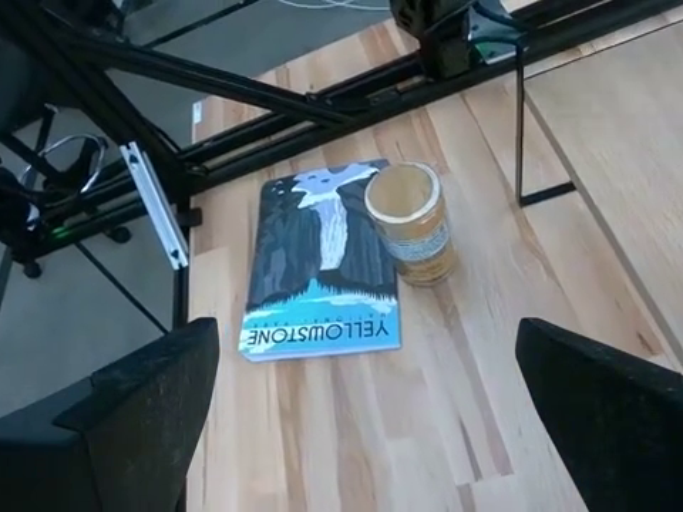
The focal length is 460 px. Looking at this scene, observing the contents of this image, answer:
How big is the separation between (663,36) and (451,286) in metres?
0.234

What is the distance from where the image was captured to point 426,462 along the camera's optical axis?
0.355m

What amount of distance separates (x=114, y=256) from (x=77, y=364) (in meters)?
0.430

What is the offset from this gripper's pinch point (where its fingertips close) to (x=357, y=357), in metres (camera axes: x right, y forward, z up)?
(0.007, 0.307, -0.073)

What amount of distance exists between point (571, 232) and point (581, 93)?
5.76 inches

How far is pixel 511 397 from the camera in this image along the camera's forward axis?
359 millimetres

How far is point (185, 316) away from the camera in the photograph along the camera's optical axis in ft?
1.653

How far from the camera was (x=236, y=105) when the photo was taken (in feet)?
2.195

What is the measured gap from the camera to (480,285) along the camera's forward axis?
413 mm

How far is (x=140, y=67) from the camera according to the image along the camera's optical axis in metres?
0.451

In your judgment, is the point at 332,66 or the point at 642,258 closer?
the point at 642,258

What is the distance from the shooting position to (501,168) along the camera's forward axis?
46.8 cm

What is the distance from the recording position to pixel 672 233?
23.9 cm

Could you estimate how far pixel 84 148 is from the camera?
191.2 cm

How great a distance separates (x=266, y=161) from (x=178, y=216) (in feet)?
0.433

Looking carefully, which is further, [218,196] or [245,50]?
[245,50]

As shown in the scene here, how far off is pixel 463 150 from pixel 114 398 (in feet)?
1.569

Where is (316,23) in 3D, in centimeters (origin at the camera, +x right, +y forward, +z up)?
(-12.1, 220.0, 111.4)

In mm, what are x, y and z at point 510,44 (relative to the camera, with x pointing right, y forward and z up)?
(188, 518, 236)

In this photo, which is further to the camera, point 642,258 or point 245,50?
point 245,50

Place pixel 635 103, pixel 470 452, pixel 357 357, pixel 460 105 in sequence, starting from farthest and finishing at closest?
pixel 460 105 > pixel 357 357 > pixel 470 452 > pixel 635 103

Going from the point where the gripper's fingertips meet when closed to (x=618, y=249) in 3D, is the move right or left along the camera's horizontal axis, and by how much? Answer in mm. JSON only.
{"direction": "right", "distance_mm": 140}

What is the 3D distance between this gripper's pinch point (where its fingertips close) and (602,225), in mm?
207

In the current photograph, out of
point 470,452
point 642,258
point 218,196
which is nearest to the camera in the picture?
point 642,258

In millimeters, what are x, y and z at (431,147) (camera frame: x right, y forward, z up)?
(99, 511, 120)

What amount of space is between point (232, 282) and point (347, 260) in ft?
0.447

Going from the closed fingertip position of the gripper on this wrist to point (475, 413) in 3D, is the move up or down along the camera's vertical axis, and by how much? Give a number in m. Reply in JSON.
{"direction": "down", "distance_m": 0.104}
